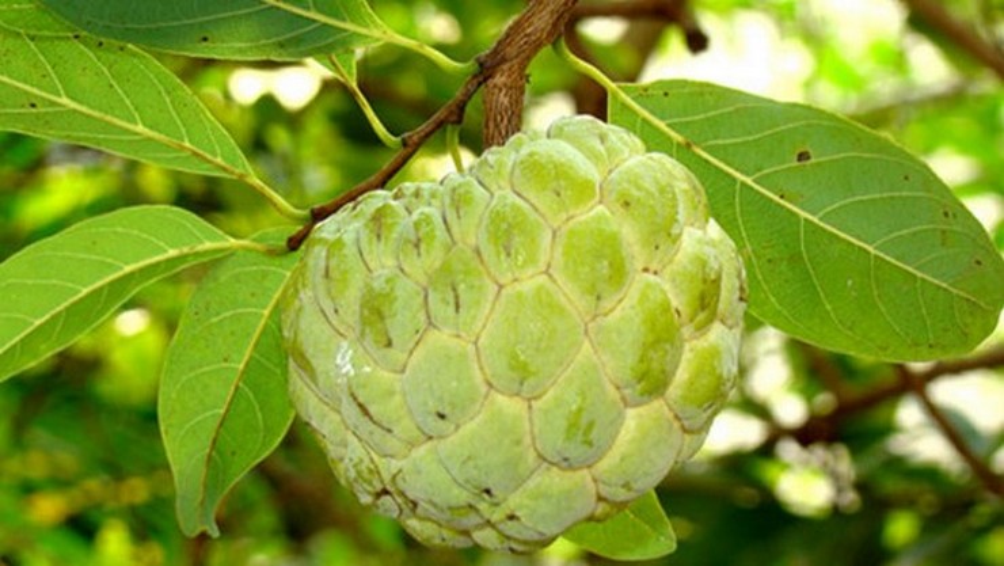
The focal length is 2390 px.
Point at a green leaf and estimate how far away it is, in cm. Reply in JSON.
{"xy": [224, 383], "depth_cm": 48.5}
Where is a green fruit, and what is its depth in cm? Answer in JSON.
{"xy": [518, 337], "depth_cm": 40.2}
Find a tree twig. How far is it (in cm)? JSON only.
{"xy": [951, 433], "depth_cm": 72.1}
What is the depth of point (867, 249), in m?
0.47
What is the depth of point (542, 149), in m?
0.42
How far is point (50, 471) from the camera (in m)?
0.88
